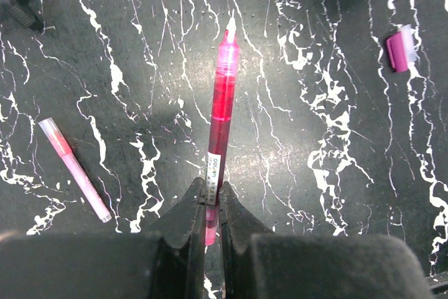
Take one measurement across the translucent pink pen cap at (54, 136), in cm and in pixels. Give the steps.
Physical span: about 3.8 cm
Edges: (44, 119), (65, 154)
Span in the image = sqrt((65 - 44)^2 + (154 - 119)^2) = 41 px
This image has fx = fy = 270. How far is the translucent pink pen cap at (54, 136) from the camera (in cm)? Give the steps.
Distance = focal length * physical span / span in the image = 270 * 3.8 / 41 = 25.0 cm
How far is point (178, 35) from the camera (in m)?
0.266
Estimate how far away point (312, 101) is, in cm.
29.5
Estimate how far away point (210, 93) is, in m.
0.280
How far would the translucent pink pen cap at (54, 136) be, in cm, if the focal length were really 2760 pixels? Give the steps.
Distance = focal length * physical span / span in the image = 2760 * 3.8 / 41 = 255.8 cm
